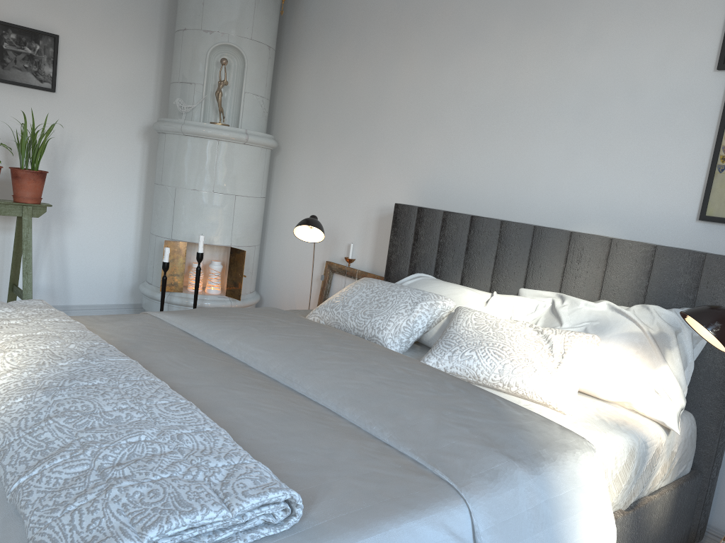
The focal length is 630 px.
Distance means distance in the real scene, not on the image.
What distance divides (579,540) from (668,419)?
68cm

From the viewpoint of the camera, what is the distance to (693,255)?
7.04 ft

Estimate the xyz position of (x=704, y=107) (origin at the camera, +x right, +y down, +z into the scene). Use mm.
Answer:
(1237, -635, 2273)

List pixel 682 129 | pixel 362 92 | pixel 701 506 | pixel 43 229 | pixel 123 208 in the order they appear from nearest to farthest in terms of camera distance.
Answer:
1. pixel 701 506
2. pixel 682 129
3. pixel 362 92
4. pixel 43 229
5. pixel 123 208

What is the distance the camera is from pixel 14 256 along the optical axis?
348cm

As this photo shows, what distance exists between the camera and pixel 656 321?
6.79 feet

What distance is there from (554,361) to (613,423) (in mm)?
248

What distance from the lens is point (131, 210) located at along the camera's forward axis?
422 cm

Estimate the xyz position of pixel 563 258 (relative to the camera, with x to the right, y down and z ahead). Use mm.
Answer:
(804, -98, 2507)

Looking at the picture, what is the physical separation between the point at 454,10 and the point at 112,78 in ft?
7.24

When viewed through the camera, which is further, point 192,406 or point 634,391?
point 634,391

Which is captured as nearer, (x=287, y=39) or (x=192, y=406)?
(x=192, y=406)

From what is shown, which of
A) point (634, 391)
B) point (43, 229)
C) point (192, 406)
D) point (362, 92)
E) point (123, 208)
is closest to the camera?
point (192, 406)

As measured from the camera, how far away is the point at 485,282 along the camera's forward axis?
279 cm

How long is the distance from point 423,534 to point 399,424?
34cm

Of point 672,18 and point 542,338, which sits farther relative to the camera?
point 672,18

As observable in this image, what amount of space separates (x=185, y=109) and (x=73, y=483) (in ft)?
10.3

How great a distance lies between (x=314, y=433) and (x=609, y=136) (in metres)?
1.83

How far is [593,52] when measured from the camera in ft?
8.48

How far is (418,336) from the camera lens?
7.50ft

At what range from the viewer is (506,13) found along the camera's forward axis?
9.52ft

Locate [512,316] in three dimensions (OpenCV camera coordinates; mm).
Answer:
(568, 127, 2381)

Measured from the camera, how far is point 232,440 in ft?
4.04
